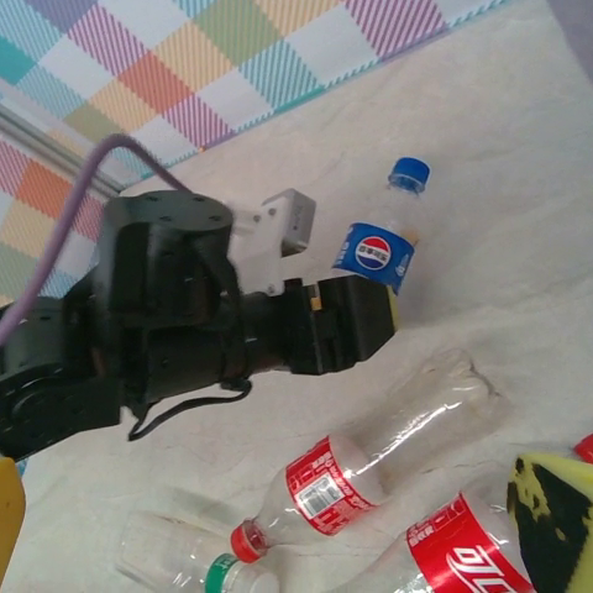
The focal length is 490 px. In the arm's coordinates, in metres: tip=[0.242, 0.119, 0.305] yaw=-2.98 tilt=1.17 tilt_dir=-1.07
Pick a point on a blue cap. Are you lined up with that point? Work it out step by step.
Blue cap: at (408, 176)
Spot straight below the gripper: (575, 576)
Offset right in the image ~ -0.022 m
Offset up in the image ~ 0.317 m
Image right, in the arm's axes = (cos(yaw), sin(yaw)) = (cos(-2.98), sin(-2.98)) = (-0.987, -0.161)
Image up, in the arm's axes = (-sin(yaw), cos(yaw)) = (0.161, -0.987)
Move = offset right * image right + offset up * image up = -0.022 * (-0.987, -0.161) + 0.317 * (0.161, -0.987) = (0.073, -0.309) m
Target = tip + move = (0.242, 0.119) + (0.073, -0.309) = (0.315, -0.190) m
Distance to move = sqrt(0.073**2 + (-0.309)**2) = 0.318 m
Lined up (within 0.02 m)? 0.318 >= 0.02, so no
